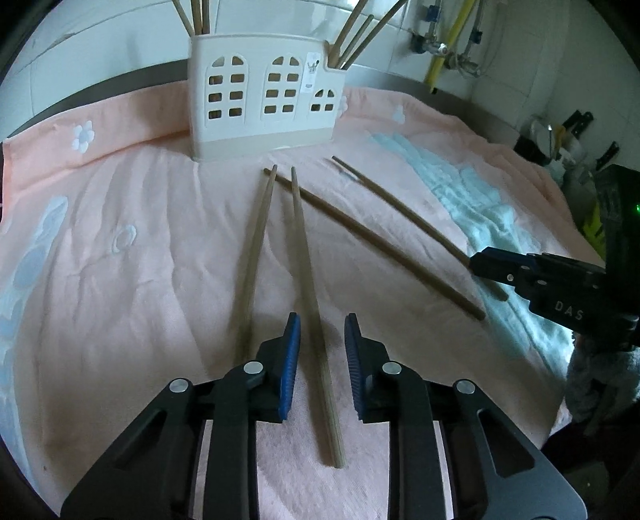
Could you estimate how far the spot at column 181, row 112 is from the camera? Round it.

about 25 cm

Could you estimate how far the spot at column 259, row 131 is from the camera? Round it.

about 25 cm

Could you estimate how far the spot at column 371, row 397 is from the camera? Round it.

about 6 cm

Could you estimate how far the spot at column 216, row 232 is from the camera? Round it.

about 17 cm

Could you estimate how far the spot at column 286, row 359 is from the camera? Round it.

about 8 cm

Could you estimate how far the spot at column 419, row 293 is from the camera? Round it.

about 16 cm

